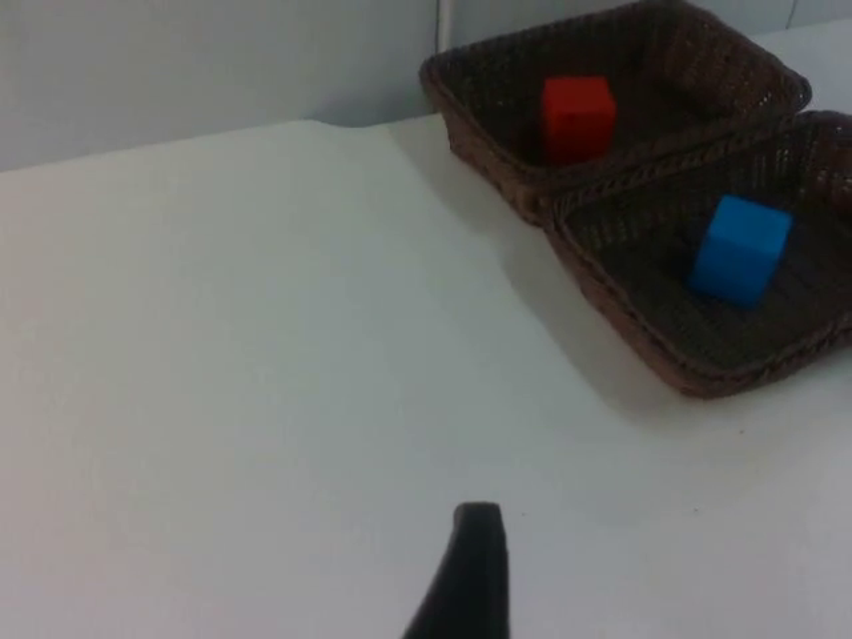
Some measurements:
- Is the blue cube at pixel x=743, y=242 wider than a width of 0.82 inches? (yes/no)
= Yes
- Which side of the image would the red cube at pixel x=578, y=105 move toward on its way to the blue cube at pixel x=743, y=242, the left or the right?
= right
- To drag the blue cube at pixel x=743, y=242 across to the red cube at pixel x=578, y=105, does it go up or down in the image?
= up
